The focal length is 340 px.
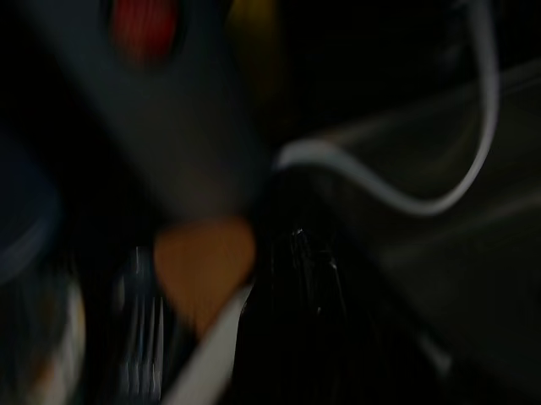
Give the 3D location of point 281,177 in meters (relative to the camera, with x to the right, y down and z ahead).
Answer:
(0.010, -0.026, 0.326)

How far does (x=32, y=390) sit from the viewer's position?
0.190m

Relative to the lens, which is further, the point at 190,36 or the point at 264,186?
the point at 264,186

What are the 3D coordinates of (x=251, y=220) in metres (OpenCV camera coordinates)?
(-0.016, 0.014, 0.289)

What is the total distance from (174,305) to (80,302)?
64mm

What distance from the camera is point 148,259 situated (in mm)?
275

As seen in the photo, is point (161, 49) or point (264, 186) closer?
point (161, 49)

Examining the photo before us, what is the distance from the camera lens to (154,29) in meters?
0.197

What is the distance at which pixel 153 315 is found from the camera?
9.13 inches

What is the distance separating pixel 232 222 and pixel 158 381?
0.435ft

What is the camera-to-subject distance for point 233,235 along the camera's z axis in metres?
0.277

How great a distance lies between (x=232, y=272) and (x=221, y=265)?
0.040ft

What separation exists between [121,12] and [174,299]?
7.34 inches

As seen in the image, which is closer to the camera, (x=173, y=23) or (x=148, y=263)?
(x=173, y=23)

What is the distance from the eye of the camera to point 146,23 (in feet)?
0.636

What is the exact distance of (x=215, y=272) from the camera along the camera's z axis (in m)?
0.252

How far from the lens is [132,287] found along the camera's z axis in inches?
9.93

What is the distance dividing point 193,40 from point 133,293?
0.181m

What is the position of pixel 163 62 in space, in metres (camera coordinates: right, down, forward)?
(-0.067, -0.089, 0.208)

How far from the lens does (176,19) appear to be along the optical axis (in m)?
0.198
